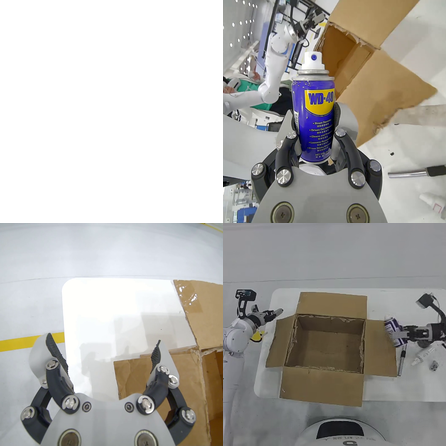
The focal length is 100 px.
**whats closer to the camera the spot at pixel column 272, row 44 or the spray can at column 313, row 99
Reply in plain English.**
The spray can at column 313, row 99 is the nearer one.

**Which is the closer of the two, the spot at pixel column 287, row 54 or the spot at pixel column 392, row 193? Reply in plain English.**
Should be the spot at pixel column 392, row 193.

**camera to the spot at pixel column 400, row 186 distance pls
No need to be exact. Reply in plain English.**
It's about 26cm away.

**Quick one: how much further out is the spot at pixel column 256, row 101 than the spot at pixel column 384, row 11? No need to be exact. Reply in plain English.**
By about 39cm.

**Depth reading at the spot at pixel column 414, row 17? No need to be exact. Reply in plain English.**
28cm or so.

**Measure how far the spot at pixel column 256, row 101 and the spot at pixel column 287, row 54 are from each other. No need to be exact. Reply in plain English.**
33cm

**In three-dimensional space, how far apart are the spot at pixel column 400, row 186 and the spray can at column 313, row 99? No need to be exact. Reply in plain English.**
Looks like 32cm.

